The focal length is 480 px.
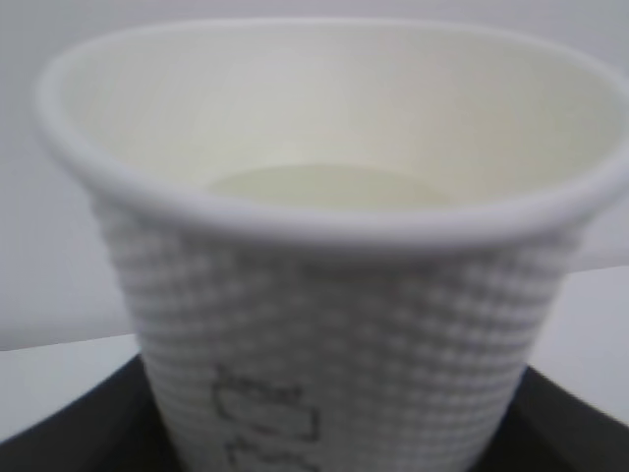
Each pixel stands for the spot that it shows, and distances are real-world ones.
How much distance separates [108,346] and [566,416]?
338 millimetres

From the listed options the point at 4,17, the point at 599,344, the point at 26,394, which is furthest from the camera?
the point at 599,344

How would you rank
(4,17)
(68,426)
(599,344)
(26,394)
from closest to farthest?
1. (68,426)
2. (4,17)
3. (26,394)
4. (599,344)

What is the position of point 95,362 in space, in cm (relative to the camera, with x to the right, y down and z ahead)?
(-15.0, 9.8, 33.4)

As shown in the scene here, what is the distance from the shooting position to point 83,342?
0.350m

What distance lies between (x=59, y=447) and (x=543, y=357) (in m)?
0.359

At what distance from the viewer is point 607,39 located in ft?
1.177

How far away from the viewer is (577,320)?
393 millimetres

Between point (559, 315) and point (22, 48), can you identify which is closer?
point (22, 48)

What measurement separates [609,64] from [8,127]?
1.364 feet

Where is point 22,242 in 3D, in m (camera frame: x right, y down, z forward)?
(-0.195, 0.015, 0.325)

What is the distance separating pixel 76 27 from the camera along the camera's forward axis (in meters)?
0.267

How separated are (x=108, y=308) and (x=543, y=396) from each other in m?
0.351

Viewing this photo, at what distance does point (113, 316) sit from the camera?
37.2 centimetres

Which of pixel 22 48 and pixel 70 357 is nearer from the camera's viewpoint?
pixel 22 48

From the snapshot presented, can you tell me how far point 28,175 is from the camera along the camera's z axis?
303mm

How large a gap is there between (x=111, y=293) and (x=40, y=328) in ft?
0.194

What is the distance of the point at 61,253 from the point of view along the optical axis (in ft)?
1.103

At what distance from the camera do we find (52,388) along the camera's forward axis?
31.2cm

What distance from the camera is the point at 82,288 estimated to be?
0.355 meters

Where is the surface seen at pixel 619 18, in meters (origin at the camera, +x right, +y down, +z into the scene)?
(0.221, -0.146, 0.352)

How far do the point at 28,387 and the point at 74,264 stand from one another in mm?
84

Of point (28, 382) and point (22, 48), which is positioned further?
point (28, 382)
